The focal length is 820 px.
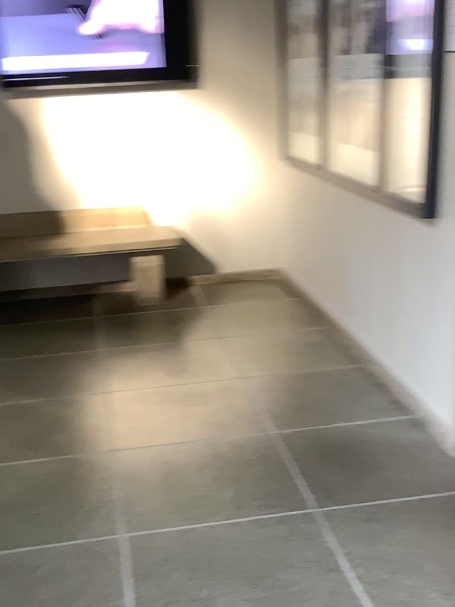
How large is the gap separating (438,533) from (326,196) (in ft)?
8.04

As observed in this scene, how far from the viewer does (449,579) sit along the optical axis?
2460mm

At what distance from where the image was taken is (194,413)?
3.77 meters

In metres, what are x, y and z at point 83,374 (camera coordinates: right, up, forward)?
(-0.76, -0.37, 4.32)

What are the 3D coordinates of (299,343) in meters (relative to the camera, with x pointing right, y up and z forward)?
(0.40, -0.23, 4.63)

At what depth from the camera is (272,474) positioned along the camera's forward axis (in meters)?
3.16

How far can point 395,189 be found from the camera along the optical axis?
3657 millimetres

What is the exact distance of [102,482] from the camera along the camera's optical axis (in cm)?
317

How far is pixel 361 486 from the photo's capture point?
3.04m

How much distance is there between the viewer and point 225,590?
2456mm

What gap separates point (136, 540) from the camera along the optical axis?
2.75 m

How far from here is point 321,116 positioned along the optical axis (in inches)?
183

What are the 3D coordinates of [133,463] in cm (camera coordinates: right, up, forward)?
(-38, -65, 332)

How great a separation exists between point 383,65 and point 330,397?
4.89 ft
